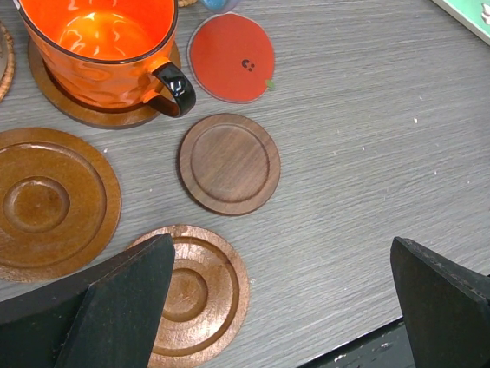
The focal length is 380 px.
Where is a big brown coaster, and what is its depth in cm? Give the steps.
Pixel: (31, 198)
Edges: (29, 128), (29, 281)
Span in pixels = 281 − 128 = 153 px
True span ≈ 10.7 cm
Distance = focal length × true span ÷ span in pixels = 380 × 10.7 ÷ 153 = 26.6 cm
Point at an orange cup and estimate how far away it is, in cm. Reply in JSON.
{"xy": [100, 27], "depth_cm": 28.2}
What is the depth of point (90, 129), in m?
0.289
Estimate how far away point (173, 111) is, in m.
0.265
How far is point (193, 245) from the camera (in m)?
0.297
